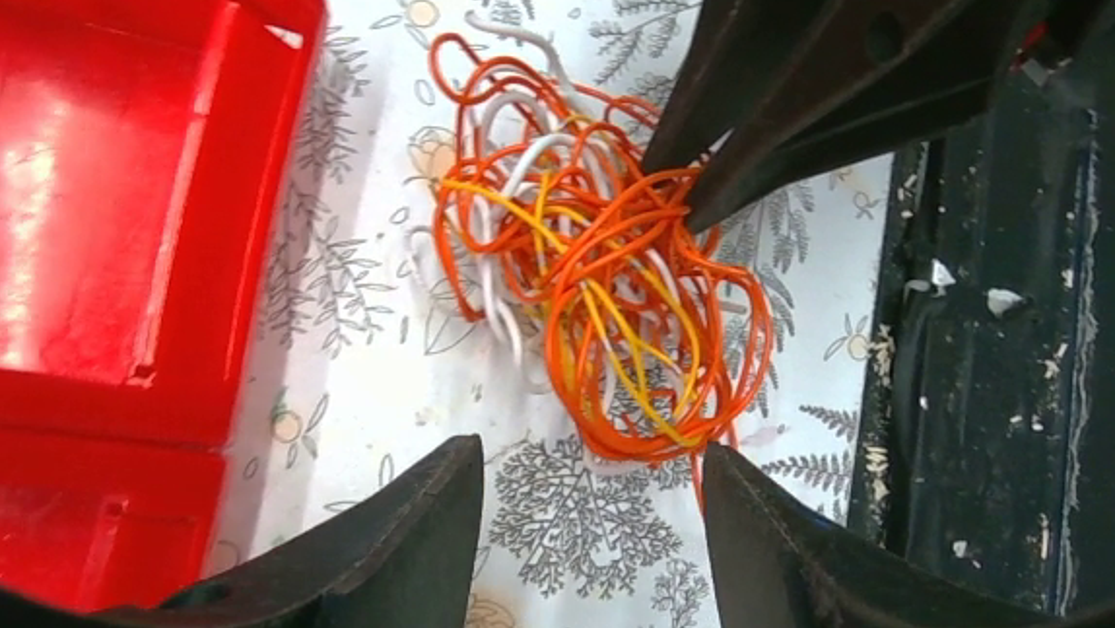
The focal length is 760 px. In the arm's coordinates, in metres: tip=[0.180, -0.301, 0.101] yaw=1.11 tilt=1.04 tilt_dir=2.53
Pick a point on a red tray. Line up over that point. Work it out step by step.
Red tray: pixel (158, 37)
Where the gripper would land: (526, 464)
Offset right in the picture ≈ -0.107 m
Offset up in the picture ≈ 0.117 m
Picture right, in the arm's axes = (cos(yaw), sin(yaw)) = (cos(1.11), sin(1.11)) = (0.445, 0.896)
Picture up, in the arm's axes = (-sin(yaw), cos(yaw)) = (-0.896, 0.445)
Move = offset right × picture right + offset up × picture up = -0.107 × (0.445, 0.896) + 0.117 × (-0.896, 0.445) = (-0.152, -0.044) m
New position = tip + move = (0.180, -0.301) + (-0.152, -0.044) = (0.028, -0.345) m
Length of the move = √((-0.152)² + (-0.044)²) = 0.158 m
Lined up to begin with (within 0.02 m)? 0.158 ≥ 0.02, so no
